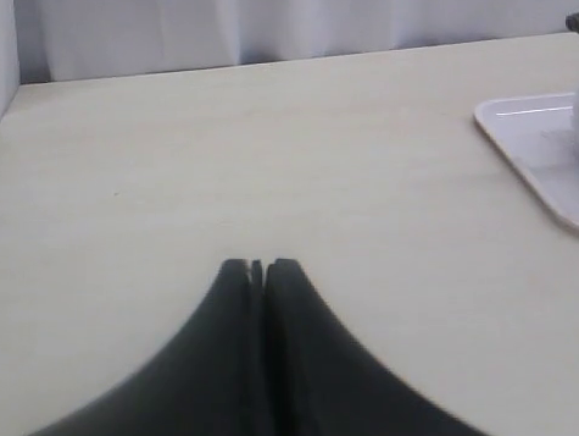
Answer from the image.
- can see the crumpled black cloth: No.
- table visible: Yes.
